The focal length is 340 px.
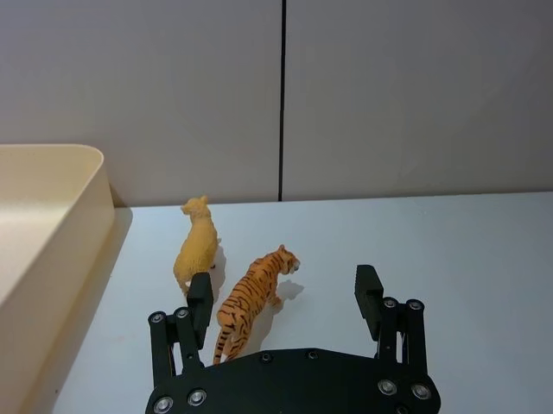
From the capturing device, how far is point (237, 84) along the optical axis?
0.338m

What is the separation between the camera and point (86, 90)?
33.0 centimetres

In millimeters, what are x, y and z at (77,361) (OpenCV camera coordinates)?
(-143, 112, 244)

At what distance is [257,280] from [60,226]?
0.149 metres

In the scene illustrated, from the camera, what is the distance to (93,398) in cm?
22.4

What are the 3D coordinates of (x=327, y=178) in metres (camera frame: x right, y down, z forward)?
(0.063, -0.036, 0.414)

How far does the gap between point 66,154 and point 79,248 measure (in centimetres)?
13.2

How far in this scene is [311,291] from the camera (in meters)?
0.305

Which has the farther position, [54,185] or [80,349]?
[54,185]

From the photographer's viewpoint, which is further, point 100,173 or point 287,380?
point 100,173

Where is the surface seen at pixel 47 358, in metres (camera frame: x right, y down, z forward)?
(-0.162, 0.107, 0.238)

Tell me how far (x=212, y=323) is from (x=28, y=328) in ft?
0.404

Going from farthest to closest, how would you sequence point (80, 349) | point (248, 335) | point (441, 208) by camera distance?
point (441, 208)
point (80, 349)
point (248, 335)

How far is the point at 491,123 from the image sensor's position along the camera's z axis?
384 millimetres

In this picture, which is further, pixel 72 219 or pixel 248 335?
pixel 72 219

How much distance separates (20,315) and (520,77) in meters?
0.480

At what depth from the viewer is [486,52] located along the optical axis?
33.3cm

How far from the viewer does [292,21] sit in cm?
30.4

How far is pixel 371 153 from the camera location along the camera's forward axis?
15.61 inches

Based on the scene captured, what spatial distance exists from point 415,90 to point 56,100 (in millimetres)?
362

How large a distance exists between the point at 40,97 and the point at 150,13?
0.461ft

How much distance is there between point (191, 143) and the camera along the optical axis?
14.72 inches

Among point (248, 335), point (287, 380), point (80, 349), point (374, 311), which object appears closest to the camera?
point (287, 380)
